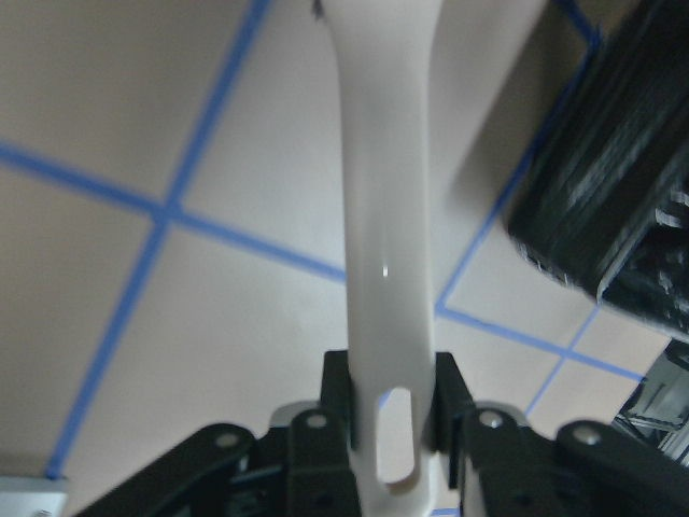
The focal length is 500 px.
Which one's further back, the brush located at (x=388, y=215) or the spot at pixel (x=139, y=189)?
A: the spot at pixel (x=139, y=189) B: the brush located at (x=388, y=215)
A
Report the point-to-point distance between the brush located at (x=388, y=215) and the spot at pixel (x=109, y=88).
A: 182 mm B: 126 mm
A
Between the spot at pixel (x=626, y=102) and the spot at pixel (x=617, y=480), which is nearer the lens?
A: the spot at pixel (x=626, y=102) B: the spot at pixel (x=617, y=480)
B
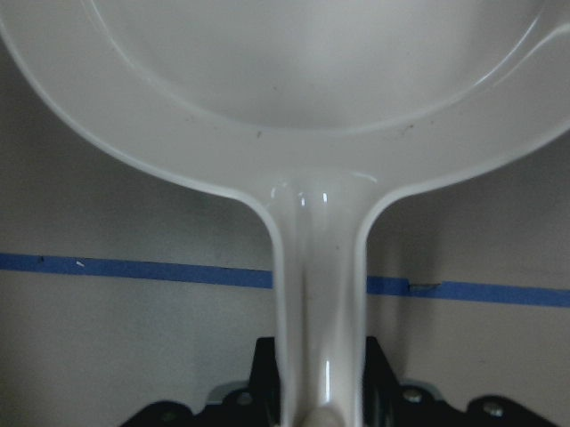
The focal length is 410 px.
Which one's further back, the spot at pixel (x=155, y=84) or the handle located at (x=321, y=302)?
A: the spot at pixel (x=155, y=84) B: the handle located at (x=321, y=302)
A
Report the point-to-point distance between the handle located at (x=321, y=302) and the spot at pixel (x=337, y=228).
25 mm
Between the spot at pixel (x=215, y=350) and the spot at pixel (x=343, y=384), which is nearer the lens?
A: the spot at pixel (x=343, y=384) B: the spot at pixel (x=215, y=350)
A
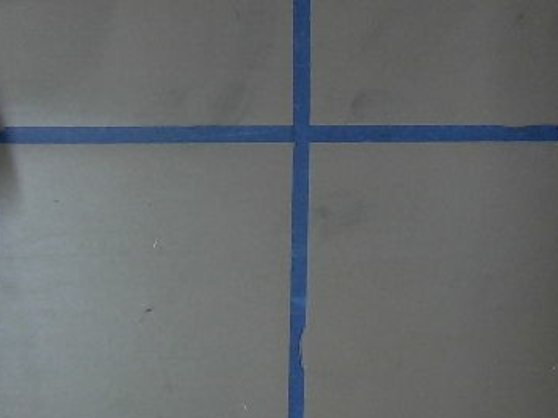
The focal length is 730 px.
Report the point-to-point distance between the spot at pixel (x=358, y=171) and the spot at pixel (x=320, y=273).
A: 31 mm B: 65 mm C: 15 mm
B
